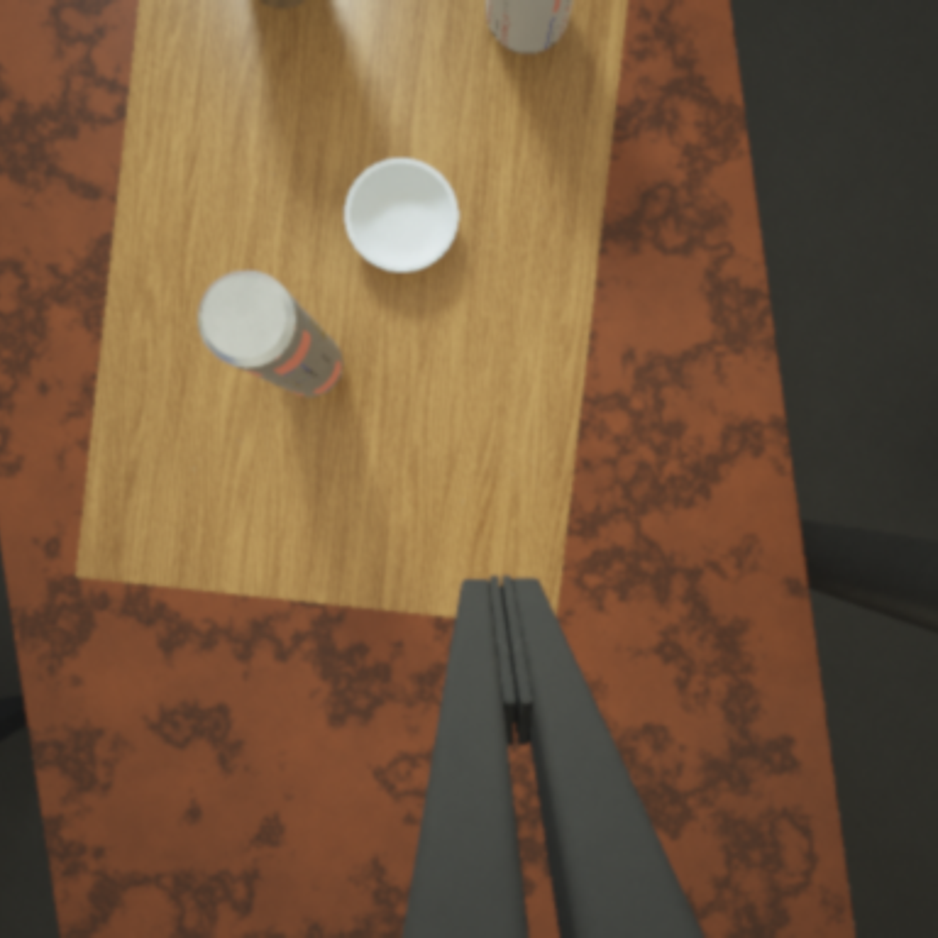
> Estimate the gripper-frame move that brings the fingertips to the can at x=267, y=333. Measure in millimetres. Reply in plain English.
Go 112 millimetres left, 37 millimetres up and 179 millimetres forward.
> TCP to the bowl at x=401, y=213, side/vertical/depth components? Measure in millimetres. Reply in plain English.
Move the gripper 51 millimetres left, 101 millimetres up and 349 millimetres forward.
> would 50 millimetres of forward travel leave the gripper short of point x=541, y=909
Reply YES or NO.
YES
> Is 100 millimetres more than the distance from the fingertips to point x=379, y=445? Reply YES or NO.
NO
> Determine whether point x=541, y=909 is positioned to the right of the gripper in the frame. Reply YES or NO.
YES
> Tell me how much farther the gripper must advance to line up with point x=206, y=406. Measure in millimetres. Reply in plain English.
Still 291 millimetres.
